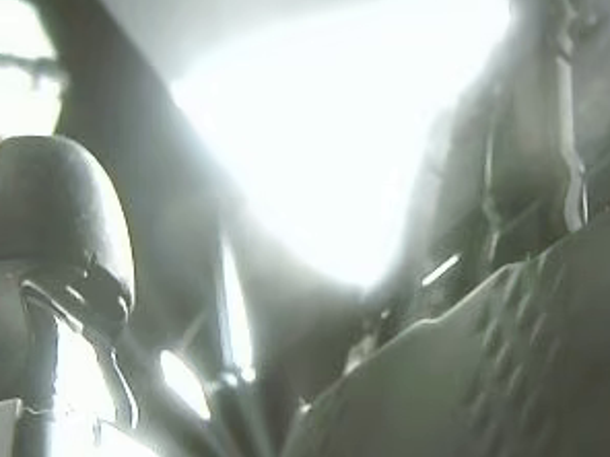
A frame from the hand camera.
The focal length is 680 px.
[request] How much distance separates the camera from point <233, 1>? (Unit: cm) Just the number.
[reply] 46.5
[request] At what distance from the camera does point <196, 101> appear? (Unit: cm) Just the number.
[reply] 56.0
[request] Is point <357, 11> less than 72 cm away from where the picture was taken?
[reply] Yes.
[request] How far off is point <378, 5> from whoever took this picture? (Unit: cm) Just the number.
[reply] 40.6
